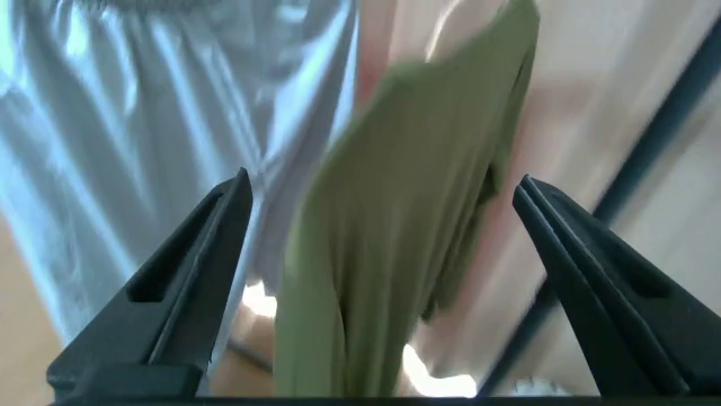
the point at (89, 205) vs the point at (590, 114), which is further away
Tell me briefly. The point at (590, 114) is the farther one.
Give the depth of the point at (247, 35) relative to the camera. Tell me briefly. Roughly 0.425 meters.
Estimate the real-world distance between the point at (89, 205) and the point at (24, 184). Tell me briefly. About 0.070 meters.
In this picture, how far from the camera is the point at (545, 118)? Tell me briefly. Roughly 0.575 meters from the viewpoint.
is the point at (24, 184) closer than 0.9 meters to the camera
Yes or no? Yes
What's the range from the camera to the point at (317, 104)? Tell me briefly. Its depth is about 0.506 meters.
